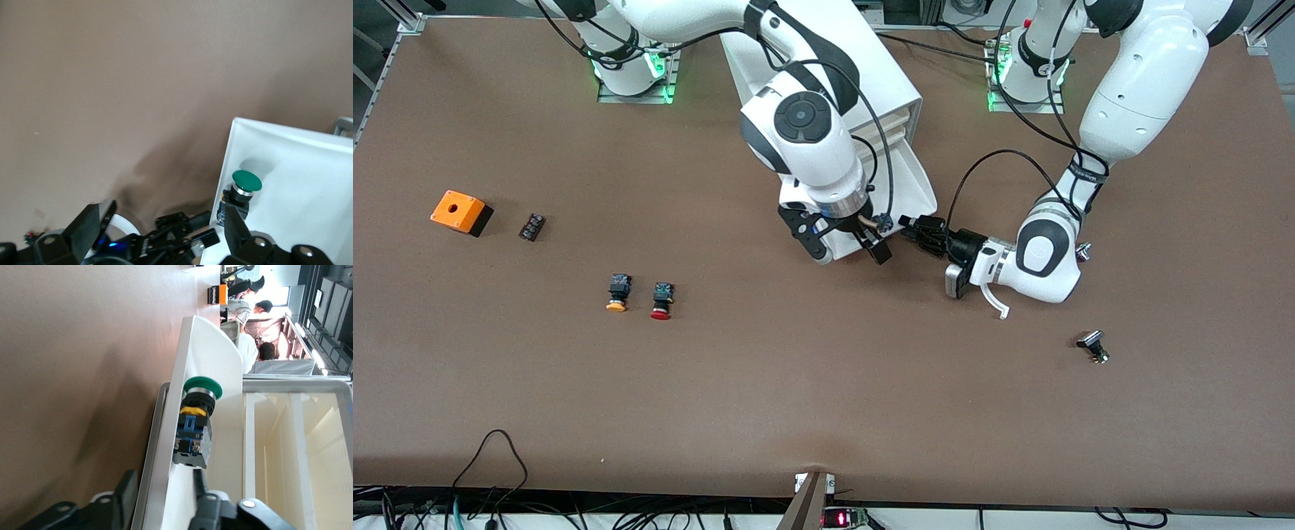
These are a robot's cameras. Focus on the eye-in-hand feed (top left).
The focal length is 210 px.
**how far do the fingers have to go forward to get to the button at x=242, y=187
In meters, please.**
I'd say 0.094m.

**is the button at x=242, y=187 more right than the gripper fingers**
Yes

